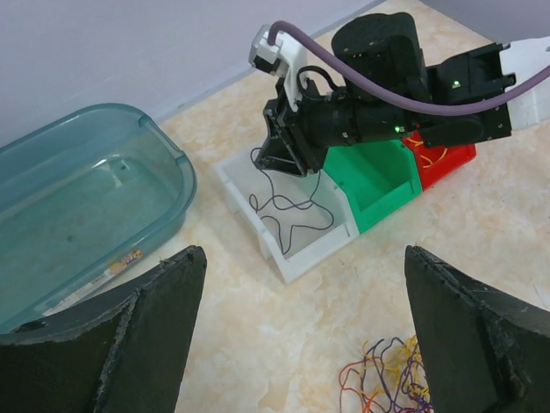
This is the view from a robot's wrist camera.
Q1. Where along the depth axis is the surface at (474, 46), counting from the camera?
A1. 29.9 inches

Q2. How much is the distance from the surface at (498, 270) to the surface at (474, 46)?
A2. 20.0 inches

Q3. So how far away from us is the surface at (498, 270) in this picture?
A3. 19.8 inches

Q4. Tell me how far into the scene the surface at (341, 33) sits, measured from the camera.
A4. 12.9 inches

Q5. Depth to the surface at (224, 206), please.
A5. 22.7 inches

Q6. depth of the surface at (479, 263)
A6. 20.0 inches

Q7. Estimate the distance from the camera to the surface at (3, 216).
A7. 22.9 inches

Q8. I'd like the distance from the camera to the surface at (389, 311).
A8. 19.0 inches

